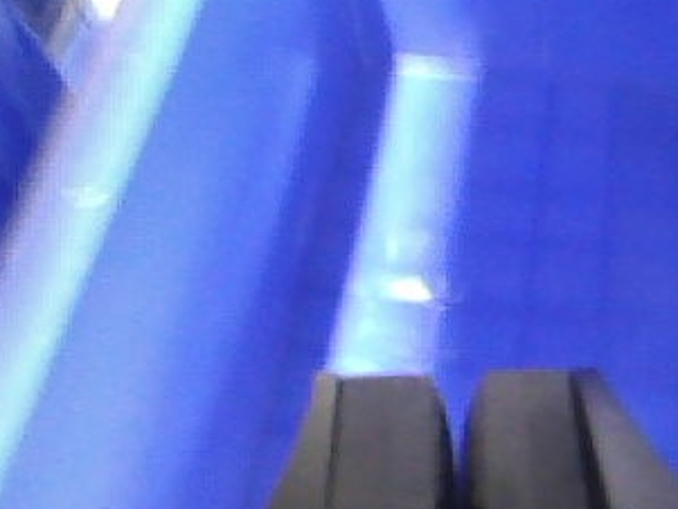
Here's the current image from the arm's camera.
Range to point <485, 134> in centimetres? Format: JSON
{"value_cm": 49.5}
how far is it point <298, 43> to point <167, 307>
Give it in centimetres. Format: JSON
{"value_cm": 14.0}
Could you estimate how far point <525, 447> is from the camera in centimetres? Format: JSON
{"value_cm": 10.4}
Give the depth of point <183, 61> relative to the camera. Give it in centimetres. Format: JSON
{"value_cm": 31.5}
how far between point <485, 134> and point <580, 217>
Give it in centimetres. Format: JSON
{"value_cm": 6.2}
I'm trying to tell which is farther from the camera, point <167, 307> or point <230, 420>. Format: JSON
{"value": "point <230, 420>"}
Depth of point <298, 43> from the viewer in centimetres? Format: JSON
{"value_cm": 42.4}
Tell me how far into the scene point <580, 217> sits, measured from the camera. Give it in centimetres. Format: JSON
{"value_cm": 46.1}
